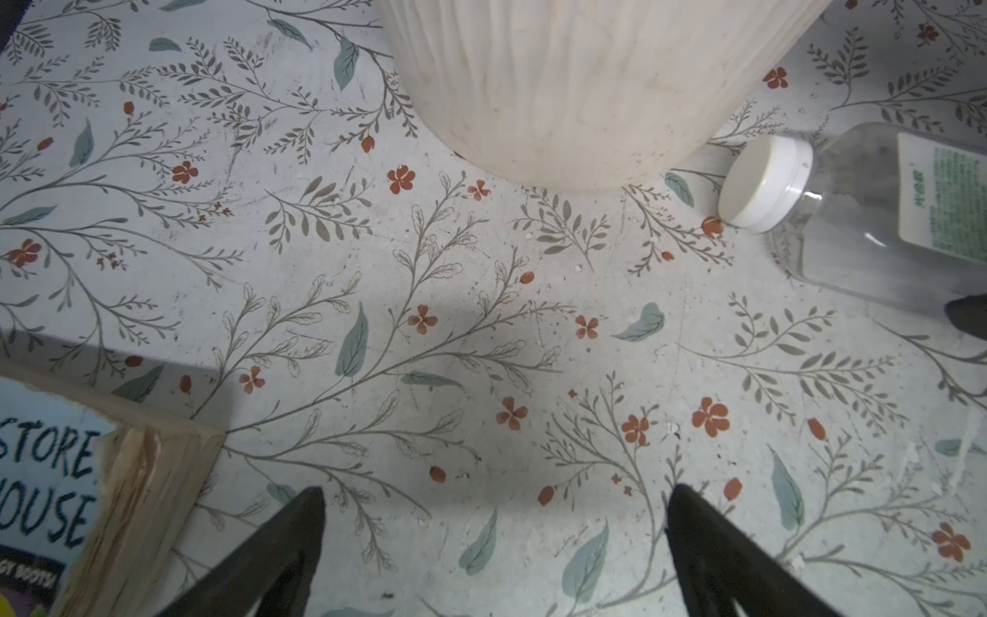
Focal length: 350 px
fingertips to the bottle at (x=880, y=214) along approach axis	0.08 m
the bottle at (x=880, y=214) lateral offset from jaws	right: 0.16 m
